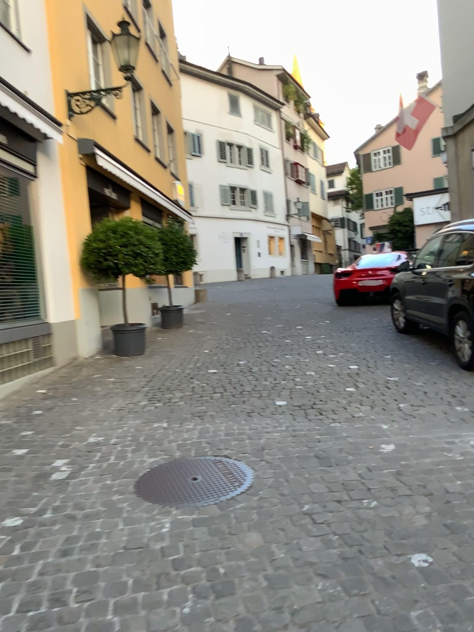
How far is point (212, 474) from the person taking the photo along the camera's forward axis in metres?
3.26

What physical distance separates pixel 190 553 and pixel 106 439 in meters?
1.84

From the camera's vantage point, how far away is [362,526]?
256 centimetres

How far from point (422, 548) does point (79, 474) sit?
215cm

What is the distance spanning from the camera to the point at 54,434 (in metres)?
4.23

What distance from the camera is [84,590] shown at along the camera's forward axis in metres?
2.16

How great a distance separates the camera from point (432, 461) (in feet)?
10.9

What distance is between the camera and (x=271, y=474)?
127 inches

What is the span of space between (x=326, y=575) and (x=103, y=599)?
91cm

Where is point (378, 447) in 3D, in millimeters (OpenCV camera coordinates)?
(979, 951, 3602)

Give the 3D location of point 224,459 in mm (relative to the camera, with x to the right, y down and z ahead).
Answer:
(-75, 1004, 3490)

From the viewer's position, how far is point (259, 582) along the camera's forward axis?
2.14m

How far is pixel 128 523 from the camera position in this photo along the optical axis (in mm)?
2703

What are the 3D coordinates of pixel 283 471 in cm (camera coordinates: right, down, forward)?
(30, 101, 325)

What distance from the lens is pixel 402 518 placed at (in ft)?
8.61
